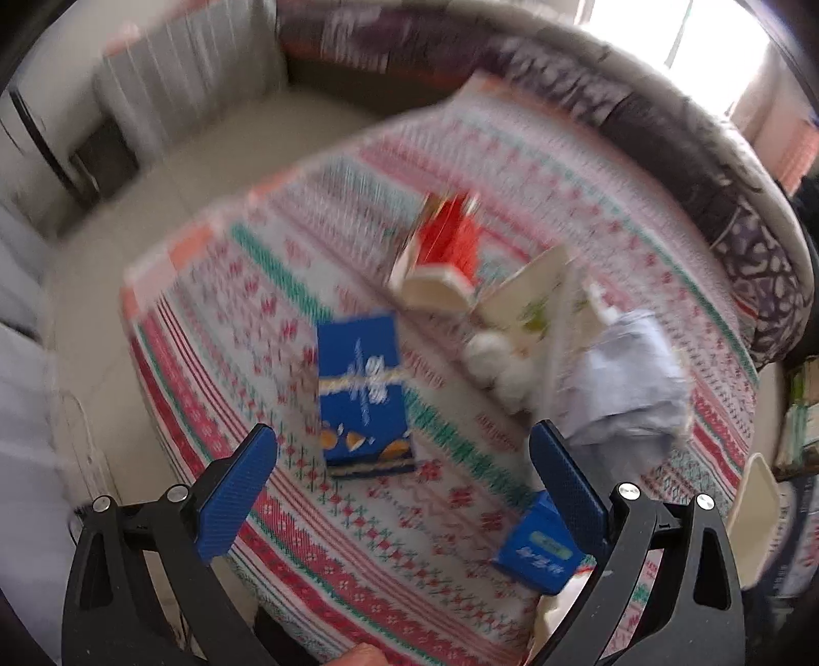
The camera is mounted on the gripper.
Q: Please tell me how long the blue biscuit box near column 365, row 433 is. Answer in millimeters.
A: 103mm, roughly.
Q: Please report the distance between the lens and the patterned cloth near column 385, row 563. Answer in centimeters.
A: 16.7cm or so.
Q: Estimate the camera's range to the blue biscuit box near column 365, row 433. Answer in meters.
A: I'd estimate 0.183m.
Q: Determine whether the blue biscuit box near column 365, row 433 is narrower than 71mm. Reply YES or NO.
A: YES
